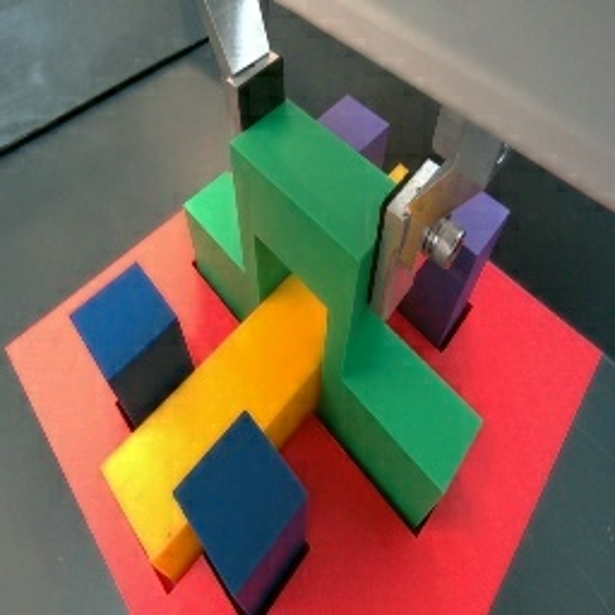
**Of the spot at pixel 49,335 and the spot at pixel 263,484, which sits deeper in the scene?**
the spot at pixel 49,335

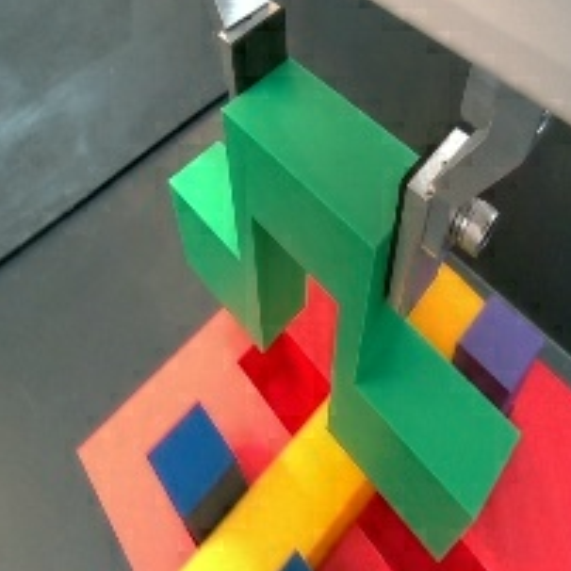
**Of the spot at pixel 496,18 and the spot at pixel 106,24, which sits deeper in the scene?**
the spot at pixel 106,24

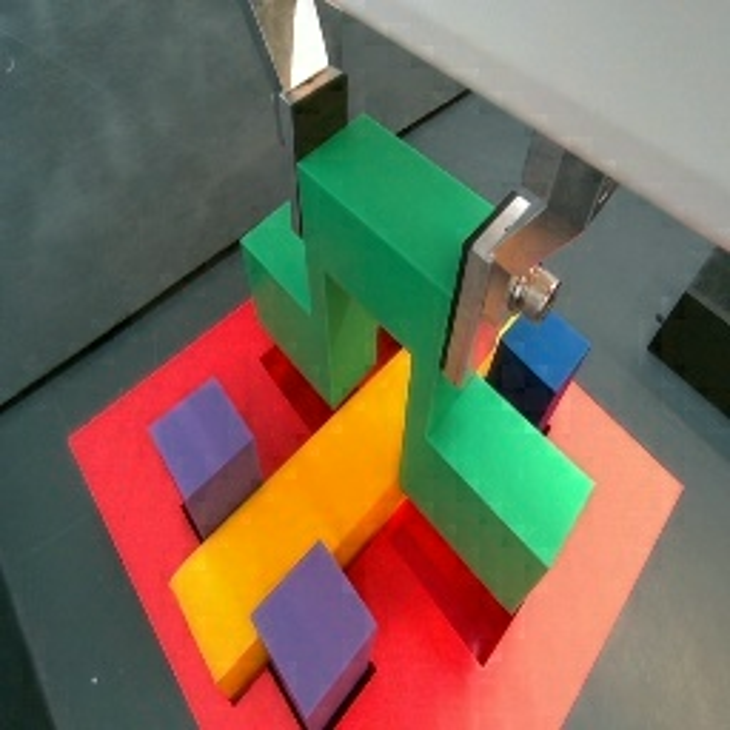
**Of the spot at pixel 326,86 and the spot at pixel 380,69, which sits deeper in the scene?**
the spot at pixel 380,69

